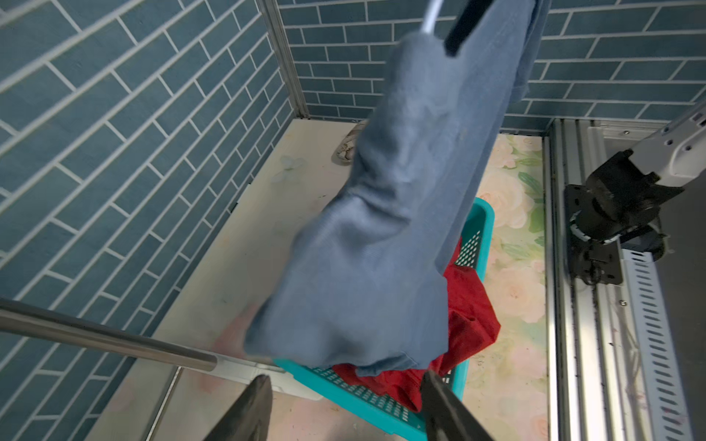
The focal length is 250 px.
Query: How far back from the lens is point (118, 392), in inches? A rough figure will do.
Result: 18 inches
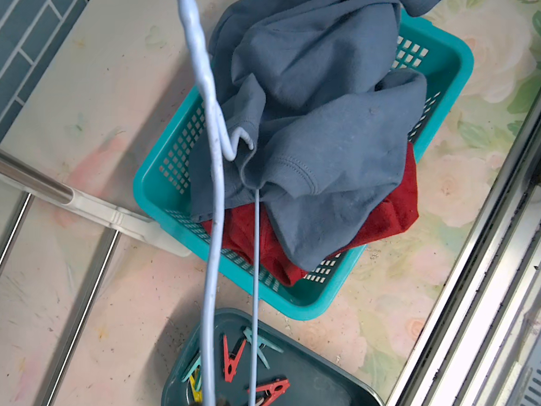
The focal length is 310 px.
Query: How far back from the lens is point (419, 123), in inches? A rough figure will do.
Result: 16 inches
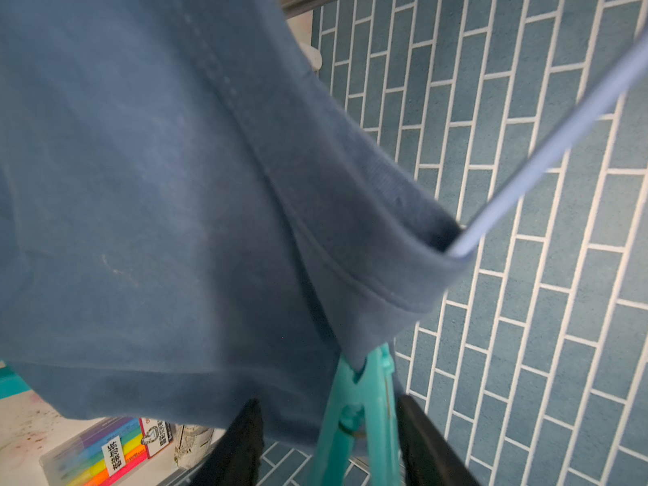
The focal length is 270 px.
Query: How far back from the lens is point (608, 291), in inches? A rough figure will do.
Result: 14 inches
